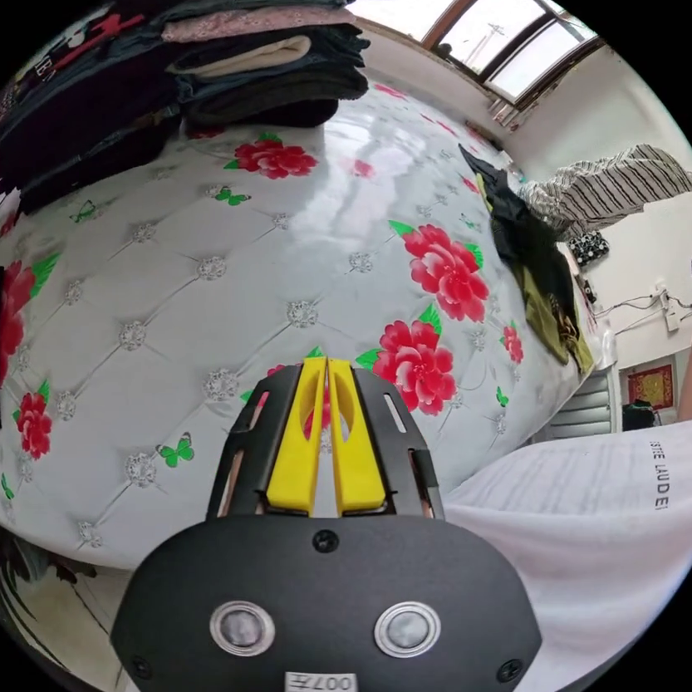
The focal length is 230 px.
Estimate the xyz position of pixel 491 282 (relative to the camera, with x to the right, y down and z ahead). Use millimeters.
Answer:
(282, -124, 399)

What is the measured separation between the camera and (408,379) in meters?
0.260

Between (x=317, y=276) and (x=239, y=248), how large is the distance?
0.094 metres

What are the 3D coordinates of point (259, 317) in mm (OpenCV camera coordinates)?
(-84, -28, 218)

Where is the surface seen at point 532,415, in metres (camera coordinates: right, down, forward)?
(0.358, 0.125, 0.351)

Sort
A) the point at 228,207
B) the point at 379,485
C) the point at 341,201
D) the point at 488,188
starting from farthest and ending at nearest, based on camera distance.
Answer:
1. the point at 488,188
2. the point at 341,201
3. the point at 228,207
4. the point at 379,485

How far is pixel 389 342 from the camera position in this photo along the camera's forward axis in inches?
10.43

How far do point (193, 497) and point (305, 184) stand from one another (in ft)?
1.329

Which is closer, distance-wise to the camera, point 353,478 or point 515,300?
point 353,478

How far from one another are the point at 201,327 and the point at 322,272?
14.4 centimetres

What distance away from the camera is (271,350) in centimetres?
21.4

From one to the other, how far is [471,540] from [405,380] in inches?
8.60

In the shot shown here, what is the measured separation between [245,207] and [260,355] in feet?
0.645

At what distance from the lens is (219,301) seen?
20.8 centimetres

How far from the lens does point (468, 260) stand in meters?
0.387

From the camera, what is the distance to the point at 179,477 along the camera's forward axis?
147 millimetres

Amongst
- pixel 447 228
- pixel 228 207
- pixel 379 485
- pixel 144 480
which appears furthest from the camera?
pixel 447 228

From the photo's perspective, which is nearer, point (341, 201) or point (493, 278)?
point (341, 201)

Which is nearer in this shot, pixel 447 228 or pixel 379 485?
pixel 379 485

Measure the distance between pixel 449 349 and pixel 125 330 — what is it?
377mm

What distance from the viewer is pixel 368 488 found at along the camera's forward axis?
6.2 cm

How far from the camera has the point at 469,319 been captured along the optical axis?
33.5 cm

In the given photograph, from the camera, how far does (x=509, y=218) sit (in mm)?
487
